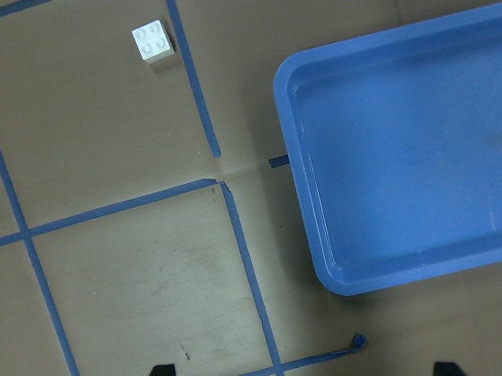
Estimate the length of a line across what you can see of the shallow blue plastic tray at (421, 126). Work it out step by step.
Real size: about 26.4 cm
Opposite edges: (411, 25), (468, 267)
Size in the image = sqrt((468 - 411)^2 + (267 - 25)^2) = 249 px
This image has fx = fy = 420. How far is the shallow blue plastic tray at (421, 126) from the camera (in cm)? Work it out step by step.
Depth = focal length * real size / size in the image = 420 * 26.4 / 249 = 44.5 cm
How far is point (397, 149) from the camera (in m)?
0.47
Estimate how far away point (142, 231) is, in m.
0.49
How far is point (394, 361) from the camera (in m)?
0.50
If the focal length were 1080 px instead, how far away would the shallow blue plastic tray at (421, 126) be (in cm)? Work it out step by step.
Depth = focal length * real size / size in the image = 1080 * 26.4 / 249 = 114.5 cm
